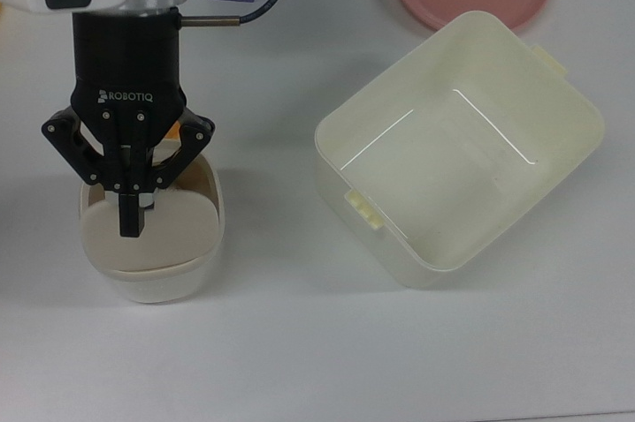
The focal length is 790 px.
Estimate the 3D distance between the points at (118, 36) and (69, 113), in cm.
8.8
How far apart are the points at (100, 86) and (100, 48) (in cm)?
2.6
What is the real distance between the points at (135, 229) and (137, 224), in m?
0.004
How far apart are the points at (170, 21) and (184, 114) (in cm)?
7.1
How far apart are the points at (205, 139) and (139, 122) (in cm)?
4.9
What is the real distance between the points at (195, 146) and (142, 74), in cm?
7.0
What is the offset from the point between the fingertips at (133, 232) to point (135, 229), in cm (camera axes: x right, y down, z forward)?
0.4, -0.5, -1.4
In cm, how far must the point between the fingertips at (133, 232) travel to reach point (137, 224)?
1.8
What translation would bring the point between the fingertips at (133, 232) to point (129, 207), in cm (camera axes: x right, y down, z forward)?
0.0, -2.2, -1.8
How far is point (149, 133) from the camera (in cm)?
57.2
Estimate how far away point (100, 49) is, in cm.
53.4
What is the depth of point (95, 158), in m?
0.60
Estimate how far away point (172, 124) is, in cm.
57.2
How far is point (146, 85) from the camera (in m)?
0.54
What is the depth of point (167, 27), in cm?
54.5
